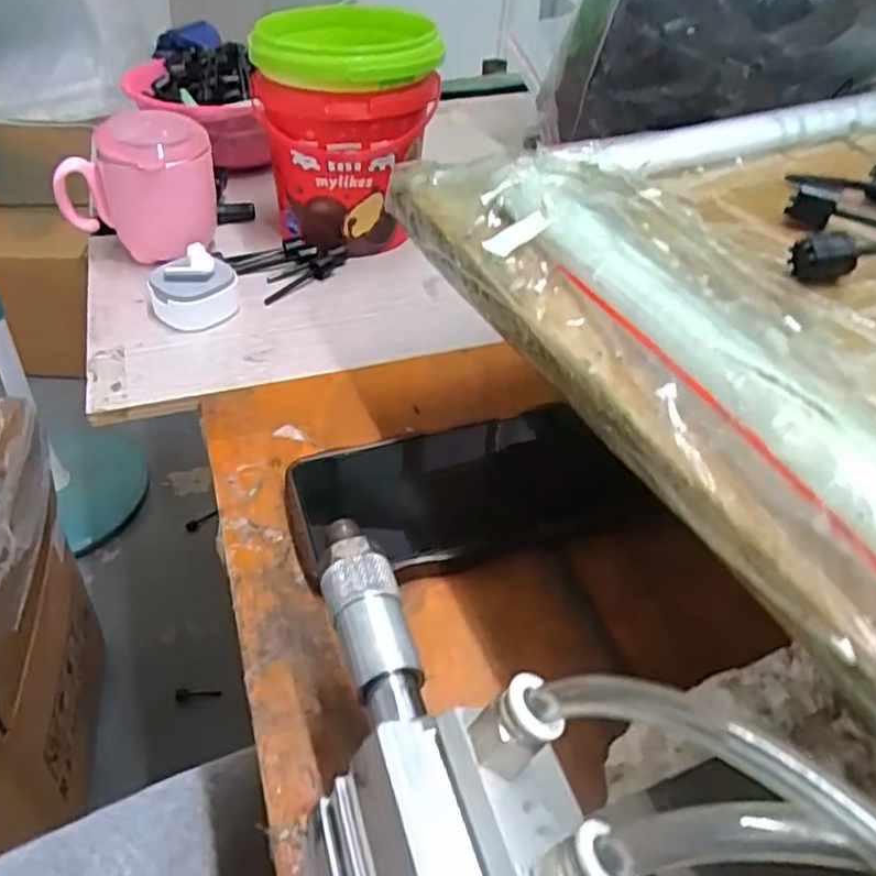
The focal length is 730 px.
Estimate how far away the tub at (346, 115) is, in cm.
55.5
